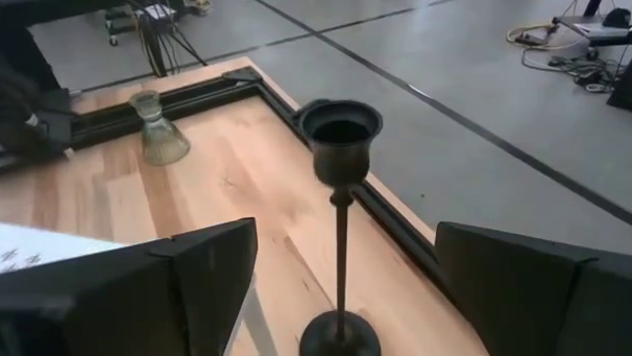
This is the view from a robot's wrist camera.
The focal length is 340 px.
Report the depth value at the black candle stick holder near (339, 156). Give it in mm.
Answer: About 123 millimetres
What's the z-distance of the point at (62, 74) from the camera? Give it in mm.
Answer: About 2771 millimetres
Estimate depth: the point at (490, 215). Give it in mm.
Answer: About 1535 millimetres
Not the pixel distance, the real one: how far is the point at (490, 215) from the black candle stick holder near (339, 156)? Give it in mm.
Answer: About 1627 millimetres
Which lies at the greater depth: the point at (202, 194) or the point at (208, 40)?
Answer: The point at (208, 40)
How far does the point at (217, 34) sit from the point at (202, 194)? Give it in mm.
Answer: About 3444 millimetres
